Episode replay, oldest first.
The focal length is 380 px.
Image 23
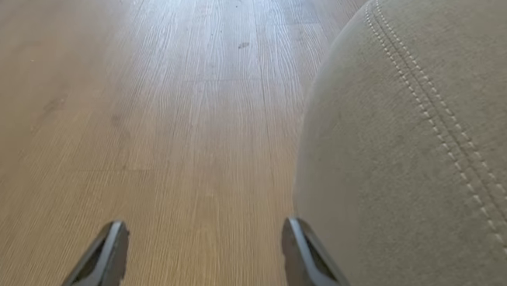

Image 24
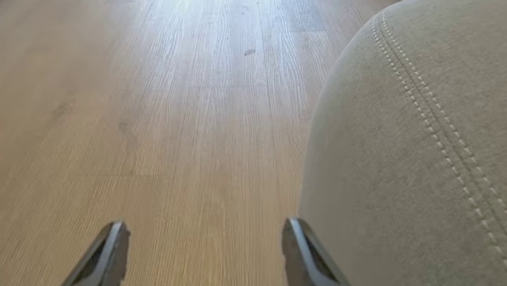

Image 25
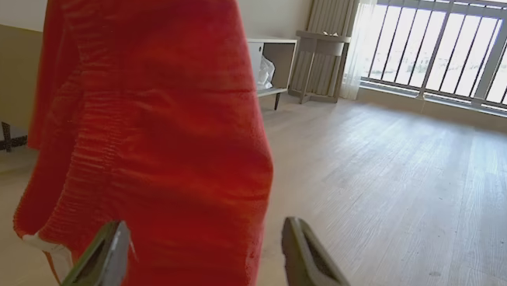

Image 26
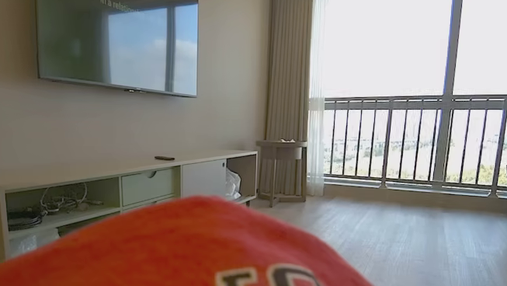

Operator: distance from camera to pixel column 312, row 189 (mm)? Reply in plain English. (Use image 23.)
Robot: It's roughly 334 millimetres from the lens.
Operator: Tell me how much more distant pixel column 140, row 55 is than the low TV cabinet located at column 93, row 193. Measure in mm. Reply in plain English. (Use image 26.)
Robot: 409 millimetres behind.
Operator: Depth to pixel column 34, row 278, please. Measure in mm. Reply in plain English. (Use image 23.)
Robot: It's roughly 476 millimetres from the lens.
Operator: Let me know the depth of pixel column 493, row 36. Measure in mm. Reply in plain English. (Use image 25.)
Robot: It's roughly 3183 millimetres from the lens.
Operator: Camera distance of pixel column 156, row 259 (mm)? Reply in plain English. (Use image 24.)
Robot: Close to 525 millimetres.
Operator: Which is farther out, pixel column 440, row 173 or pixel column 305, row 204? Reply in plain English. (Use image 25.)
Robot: Pixel column 440, row 173 is the farther one.
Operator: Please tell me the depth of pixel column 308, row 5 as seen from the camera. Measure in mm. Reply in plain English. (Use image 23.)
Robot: Maybe 1189 millimetres.
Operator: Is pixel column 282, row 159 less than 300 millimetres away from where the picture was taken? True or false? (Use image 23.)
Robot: False
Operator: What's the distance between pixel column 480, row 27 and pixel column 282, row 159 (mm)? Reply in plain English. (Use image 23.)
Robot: Around 463 millimetres.
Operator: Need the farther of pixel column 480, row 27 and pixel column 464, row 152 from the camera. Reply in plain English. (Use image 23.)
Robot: Pixel column 480, row 27, by depth.
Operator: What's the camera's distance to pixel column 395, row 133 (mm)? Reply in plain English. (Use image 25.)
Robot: 2694 millimetres or so.
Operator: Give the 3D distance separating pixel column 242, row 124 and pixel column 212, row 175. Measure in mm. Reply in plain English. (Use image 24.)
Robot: That's roughly 154 millimetres.
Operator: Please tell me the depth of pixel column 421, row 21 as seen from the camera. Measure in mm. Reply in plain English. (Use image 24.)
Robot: 281 millimetres from the camera.
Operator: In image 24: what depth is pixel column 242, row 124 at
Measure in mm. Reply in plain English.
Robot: The depth is 776 millimetres.
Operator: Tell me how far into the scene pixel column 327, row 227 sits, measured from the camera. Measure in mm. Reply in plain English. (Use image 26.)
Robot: Somewhere near 2598 millimetres.
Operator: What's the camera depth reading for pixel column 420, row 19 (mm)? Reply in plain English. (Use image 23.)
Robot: Estimated at 256 millimetres.
